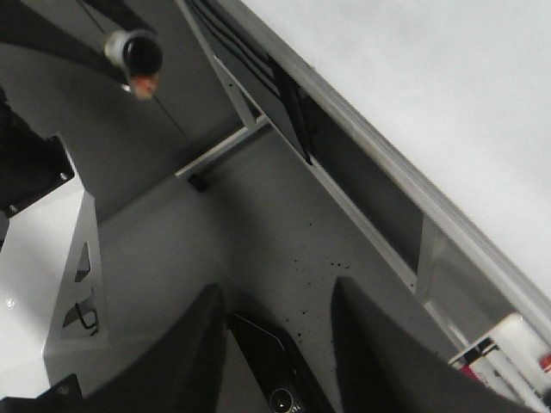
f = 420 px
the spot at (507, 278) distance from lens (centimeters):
25.5
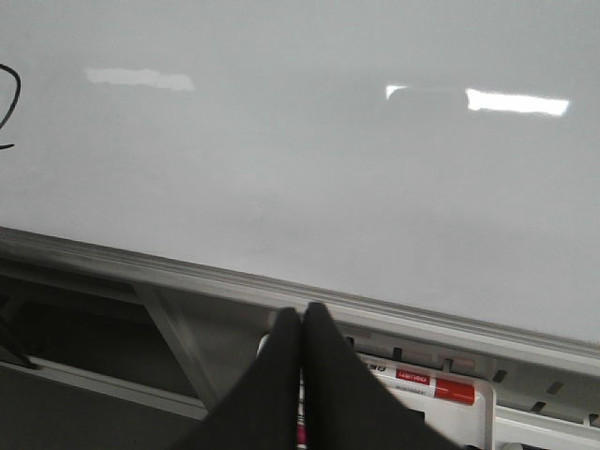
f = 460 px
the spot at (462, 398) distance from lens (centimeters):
38.0
